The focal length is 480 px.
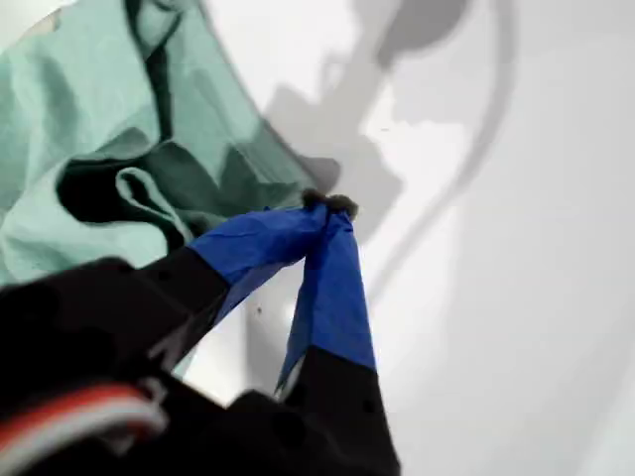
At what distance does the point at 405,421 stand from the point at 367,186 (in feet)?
0.441

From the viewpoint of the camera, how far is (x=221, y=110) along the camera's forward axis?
23.4cm

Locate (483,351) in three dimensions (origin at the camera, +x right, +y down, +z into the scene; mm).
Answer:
(86, 58, 248)

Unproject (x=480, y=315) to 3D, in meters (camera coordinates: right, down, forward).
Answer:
(0.083, 0.039, 0.243)

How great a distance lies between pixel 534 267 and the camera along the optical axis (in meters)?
0.231

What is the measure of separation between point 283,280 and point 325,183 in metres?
0.057

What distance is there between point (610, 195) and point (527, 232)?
3.7cm

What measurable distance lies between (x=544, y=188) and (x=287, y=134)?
0.121 m

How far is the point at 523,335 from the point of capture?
24.1cm

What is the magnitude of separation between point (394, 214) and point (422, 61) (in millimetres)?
70

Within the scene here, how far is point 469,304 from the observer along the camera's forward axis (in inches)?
9.54

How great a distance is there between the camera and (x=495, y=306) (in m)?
0.240

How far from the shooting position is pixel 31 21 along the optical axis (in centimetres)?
24.8

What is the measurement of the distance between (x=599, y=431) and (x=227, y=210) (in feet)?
0.714

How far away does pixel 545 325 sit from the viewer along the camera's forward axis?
23.8 centimetres

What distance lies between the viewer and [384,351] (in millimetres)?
259

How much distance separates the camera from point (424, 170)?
22.7 cm

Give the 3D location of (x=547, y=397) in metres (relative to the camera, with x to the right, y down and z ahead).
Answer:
(0.117, 0.080, 0.248)
